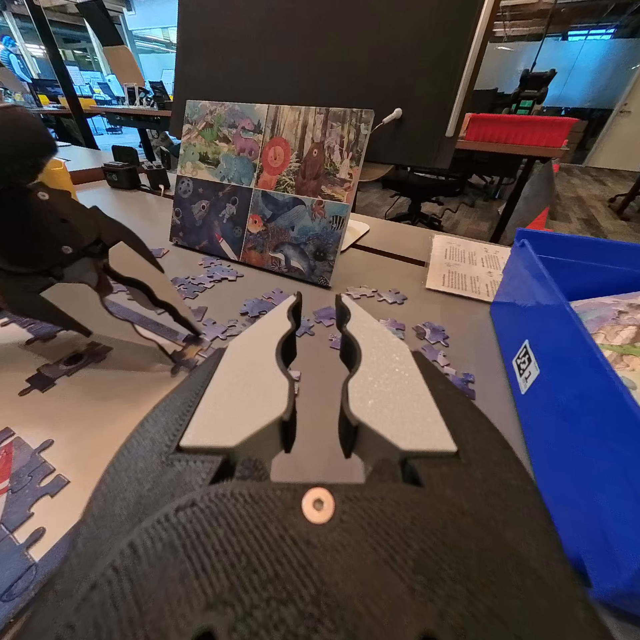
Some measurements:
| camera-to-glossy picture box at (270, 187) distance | 39 centimeters. |
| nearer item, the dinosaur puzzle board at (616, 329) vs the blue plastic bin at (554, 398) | The blue plastic bin. |
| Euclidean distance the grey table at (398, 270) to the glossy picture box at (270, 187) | 23 centimeters. |
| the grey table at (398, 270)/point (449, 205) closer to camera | The grey table at (398, 270). |
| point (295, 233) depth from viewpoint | 38 centimeters. |
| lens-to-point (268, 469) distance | 19 centimeters. |
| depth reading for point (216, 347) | 28 centimeters. |
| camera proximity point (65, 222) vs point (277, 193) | Point (65, 222). |
